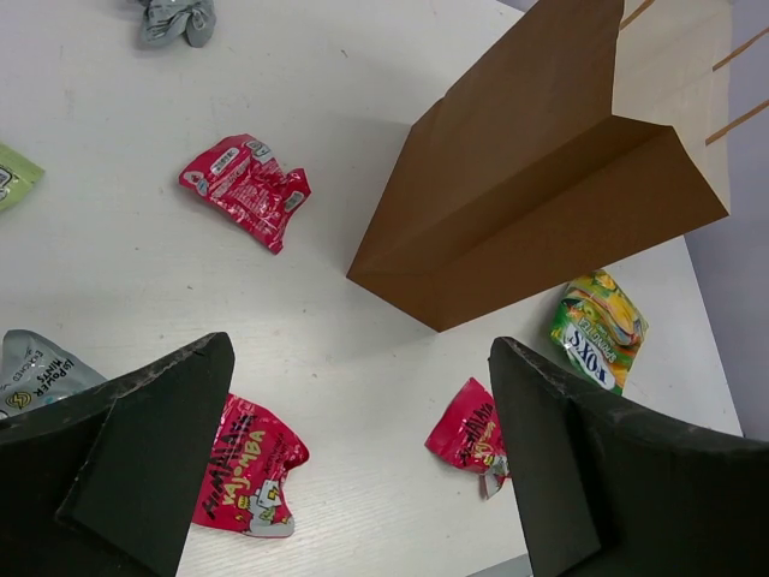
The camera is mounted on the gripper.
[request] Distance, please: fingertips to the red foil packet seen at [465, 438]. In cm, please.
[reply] 31.7 centimeters.
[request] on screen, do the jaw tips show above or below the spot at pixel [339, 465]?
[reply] Above.
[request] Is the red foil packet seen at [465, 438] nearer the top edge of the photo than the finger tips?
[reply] No.
